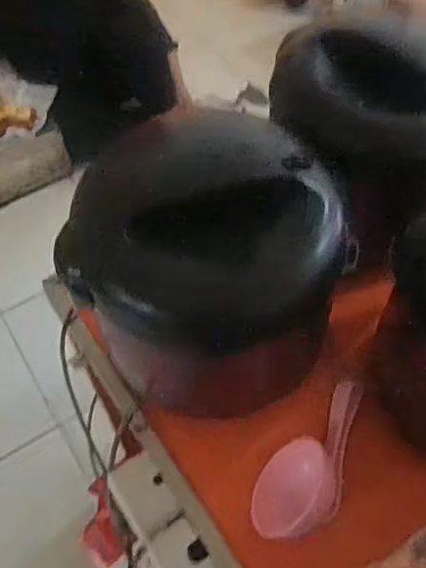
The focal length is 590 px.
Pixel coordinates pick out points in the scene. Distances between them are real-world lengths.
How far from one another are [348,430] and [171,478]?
0.196m

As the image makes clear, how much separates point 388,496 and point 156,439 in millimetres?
254

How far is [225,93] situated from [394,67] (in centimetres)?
184.0

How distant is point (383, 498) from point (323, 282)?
25.3cm

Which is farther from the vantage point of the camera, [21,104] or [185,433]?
[21,104]

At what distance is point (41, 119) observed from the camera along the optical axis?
189.6cm

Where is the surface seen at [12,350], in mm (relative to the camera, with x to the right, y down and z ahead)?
(-536, 175, 1655)

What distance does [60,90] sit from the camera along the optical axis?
6.158 ft

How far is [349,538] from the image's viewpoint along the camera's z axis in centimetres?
62.8

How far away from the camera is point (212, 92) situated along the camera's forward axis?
2.368 metres

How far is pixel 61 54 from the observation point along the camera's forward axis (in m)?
1.836

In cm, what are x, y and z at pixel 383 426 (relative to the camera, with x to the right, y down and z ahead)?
(18.7, 15.4, 63.5)

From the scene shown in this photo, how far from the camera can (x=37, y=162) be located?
75.31 inches

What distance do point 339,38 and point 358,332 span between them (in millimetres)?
334

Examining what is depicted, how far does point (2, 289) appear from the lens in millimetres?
1936

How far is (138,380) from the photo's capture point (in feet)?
2.100

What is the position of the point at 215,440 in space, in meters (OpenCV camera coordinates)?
(0.006, 0.165, 0.638)

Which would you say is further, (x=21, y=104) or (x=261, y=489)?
(x=21, y=104)

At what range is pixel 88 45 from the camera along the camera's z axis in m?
1.832

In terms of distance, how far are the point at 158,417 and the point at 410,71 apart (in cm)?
45.1
